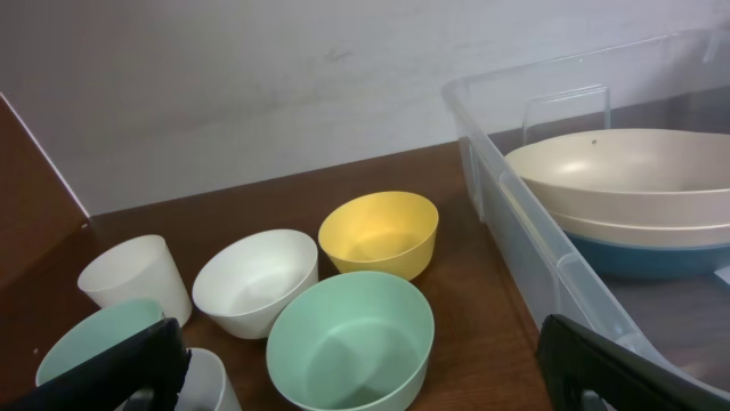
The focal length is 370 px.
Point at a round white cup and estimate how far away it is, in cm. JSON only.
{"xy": [259, 273], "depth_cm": 39.3}
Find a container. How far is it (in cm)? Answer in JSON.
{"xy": [650, 83], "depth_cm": 40.7}
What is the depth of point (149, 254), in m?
0.36
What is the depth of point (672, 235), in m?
0.24
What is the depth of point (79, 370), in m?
0.07
